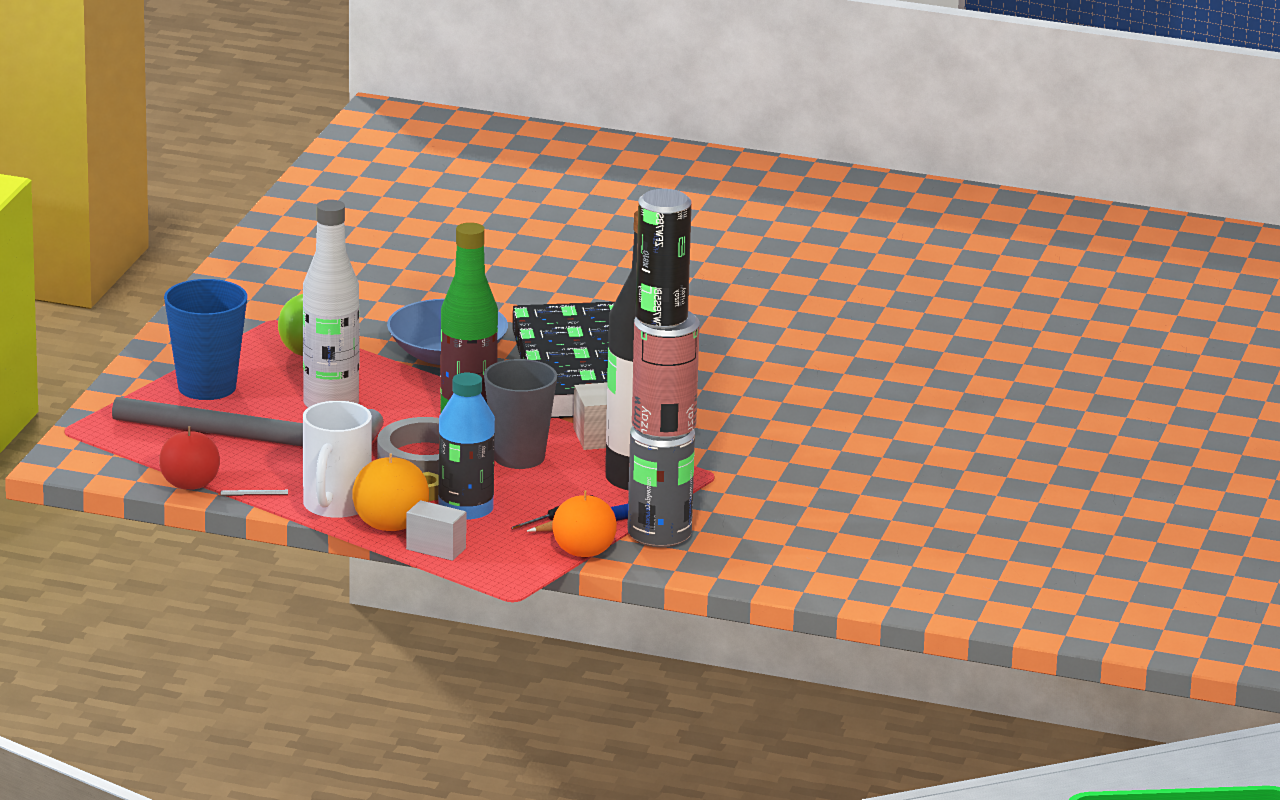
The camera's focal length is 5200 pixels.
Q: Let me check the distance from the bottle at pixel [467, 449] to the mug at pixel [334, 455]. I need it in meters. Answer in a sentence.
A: In the real scene, the bottle at pixel [467, 449] and the mug at pixel [334, 455] are separated by 0.14 m, point to point.
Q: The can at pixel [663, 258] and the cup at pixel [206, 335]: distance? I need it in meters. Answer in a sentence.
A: The segment joining the can at pixel [663, 258] and the cup at pixel [206, 335] has a length of 0.62 m.
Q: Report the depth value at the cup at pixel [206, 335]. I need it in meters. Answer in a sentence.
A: The picture puts the cup at pixel [206, 335] at a depth of 5.55 m.
